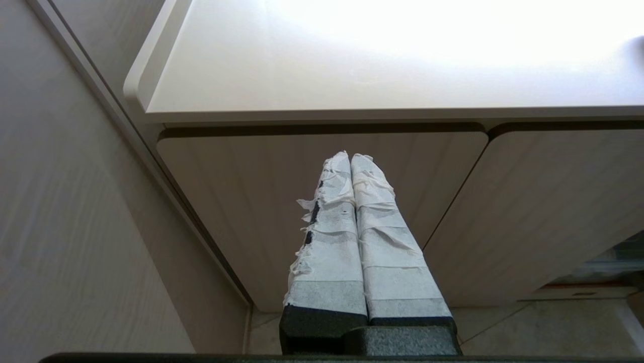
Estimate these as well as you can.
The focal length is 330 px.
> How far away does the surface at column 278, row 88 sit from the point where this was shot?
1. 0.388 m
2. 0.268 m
1.
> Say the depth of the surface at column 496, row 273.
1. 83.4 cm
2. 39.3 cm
1.
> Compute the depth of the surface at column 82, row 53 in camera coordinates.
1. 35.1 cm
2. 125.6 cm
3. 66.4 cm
1.
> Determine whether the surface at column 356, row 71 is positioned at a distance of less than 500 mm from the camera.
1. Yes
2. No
1.
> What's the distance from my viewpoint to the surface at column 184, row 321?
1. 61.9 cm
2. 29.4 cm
1.
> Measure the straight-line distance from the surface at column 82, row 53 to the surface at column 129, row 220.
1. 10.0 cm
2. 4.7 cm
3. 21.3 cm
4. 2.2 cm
3.
